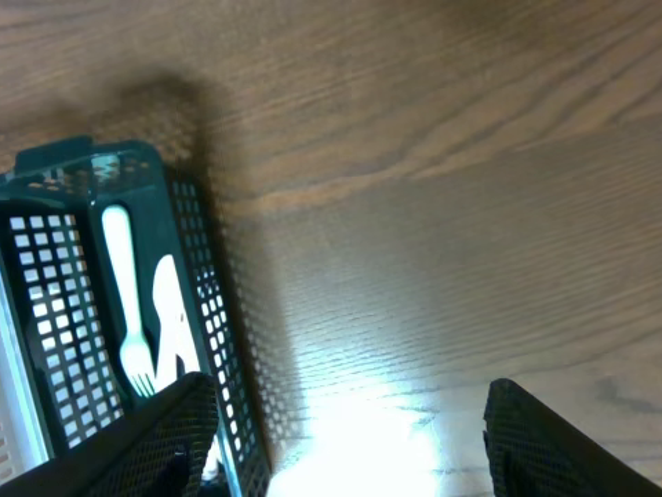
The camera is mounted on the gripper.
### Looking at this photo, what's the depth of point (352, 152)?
0.339 metres

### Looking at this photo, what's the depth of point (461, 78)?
0.322 metres

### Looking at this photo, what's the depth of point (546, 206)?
0.320 metres

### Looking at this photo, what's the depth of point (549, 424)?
0.070 metres

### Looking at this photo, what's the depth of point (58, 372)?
0.318 metres

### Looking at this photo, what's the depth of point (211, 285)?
0.330 metres

